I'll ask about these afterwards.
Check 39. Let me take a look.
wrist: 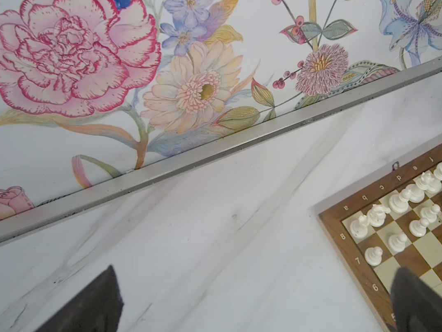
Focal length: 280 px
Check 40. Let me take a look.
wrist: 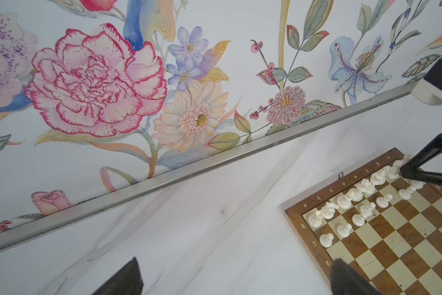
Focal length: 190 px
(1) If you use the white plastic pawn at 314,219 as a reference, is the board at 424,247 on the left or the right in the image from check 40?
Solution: right
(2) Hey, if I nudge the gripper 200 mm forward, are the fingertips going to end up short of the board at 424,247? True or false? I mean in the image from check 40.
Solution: false
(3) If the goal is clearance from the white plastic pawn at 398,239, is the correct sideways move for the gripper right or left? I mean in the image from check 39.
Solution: left
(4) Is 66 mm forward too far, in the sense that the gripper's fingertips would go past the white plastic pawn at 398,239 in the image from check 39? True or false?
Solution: false
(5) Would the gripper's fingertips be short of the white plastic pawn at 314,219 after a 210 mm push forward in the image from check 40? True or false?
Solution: false
